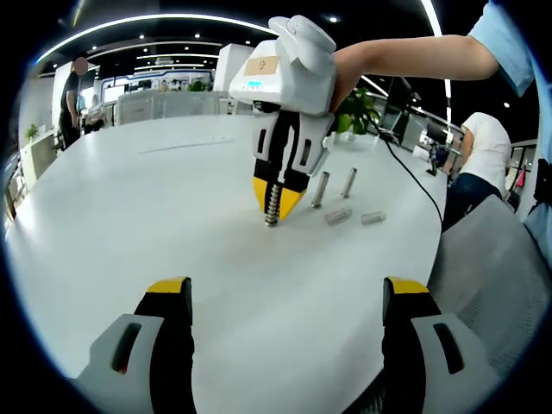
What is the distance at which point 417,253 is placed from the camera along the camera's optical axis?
0.228m

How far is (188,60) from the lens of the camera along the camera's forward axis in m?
4.324

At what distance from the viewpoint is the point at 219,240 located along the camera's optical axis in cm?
19.5

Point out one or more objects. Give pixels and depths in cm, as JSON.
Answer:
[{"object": "held spring", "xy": [272, 203], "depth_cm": 21.3}]

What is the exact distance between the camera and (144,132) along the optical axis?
21.06 inches

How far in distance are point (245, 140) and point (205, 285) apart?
0.499 meters

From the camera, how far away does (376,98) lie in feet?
16.141

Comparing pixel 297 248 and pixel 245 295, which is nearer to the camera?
pixel 245 295

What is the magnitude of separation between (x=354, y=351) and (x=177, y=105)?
124.4 centimetres

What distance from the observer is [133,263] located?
0.442 feet

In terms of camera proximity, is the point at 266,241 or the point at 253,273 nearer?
the point at 253,273

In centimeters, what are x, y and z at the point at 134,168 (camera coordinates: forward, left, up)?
(29.2, 32.0, 7.1)

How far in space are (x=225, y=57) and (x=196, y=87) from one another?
9.381 ft

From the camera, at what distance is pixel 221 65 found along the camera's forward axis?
4205 mm

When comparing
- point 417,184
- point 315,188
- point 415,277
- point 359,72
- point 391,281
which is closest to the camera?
point 391,281

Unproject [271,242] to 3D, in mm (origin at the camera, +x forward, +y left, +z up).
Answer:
(209, 14, -48)

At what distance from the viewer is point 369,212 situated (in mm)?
308

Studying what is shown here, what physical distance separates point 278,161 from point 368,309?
189 millimetres
